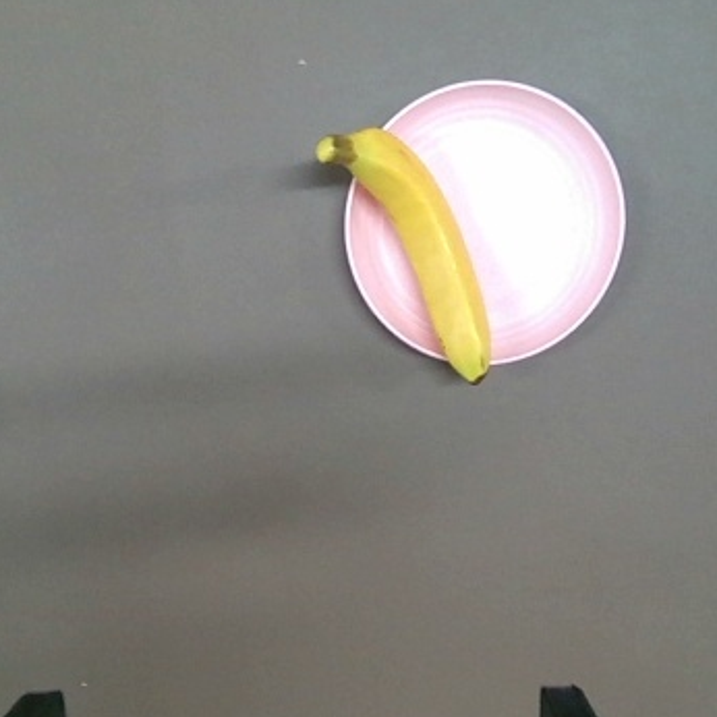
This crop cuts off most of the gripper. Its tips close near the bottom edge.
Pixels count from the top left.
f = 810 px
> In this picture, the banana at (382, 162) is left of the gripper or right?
Easy: right.
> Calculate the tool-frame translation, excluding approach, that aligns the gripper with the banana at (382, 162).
Move 0.031 m right and 0.178 m up.
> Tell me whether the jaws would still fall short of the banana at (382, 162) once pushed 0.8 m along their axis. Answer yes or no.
No
